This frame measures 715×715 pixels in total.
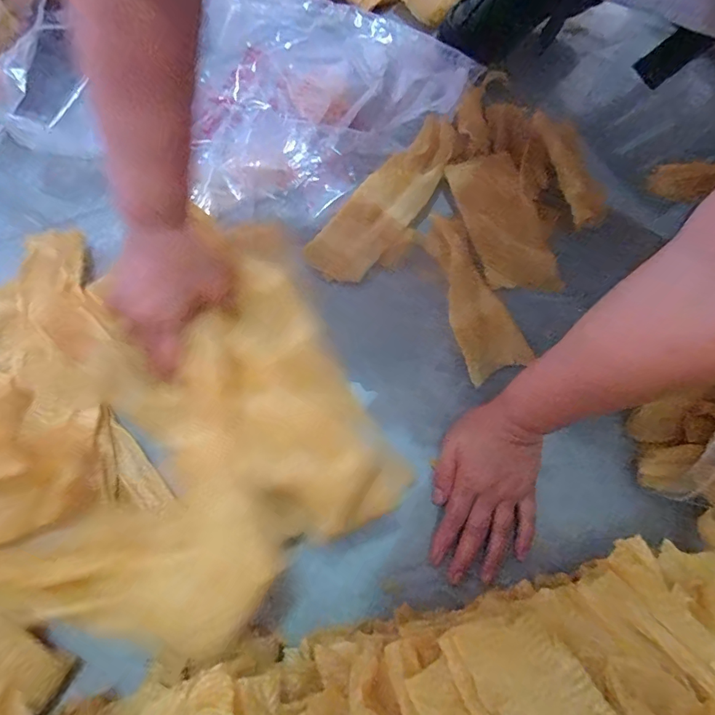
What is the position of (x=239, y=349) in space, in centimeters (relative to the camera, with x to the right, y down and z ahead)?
(-10.7, -0.7, 38.2)

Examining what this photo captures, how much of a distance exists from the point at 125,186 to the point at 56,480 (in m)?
0.24

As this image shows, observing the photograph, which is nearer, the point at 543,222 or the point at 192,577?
the point at 192,577

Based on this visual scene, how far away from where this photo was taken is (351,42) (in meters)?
0.59

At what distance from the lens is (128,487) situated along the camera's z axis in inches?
15.84

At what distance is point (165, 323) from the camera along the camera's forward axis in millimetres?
371

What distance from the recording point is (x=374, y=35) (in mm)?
597

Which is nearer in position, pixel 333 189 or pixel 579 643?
pixel 579 643

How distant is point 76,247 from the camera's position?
1.545 feet

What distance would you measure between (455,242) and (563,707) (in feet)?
1.36

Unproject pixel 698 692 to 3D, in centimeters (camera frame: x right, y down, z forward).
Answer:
(19.4, 19.0, 23.9)

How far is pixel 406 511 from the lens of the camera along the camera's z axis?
1.358ft

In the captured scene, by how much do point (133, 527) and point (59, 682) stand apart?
13.5 cm

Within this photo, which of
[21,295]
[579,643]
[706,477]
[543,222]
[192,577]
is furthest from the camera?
[543,222]

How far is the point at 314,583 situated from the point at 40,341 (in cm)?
36.7

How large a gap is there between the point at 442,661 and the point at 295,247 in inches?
15.37

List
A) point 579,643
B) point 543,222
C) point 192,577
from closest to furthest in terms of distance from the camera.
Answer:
1. point 579,643
2. point 192,577
3. point 543,222

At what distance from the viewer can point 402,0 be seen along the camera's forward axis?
2.044ft

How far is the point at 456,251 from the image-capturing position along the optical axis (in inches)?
19.13

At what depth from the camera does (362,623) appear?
1.214 ft

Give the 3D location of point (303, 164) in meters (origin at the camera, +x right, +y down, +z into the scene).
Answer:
(-0.067, -0.236, 0.513)

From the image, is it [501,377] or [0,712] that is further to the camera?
[501,377]
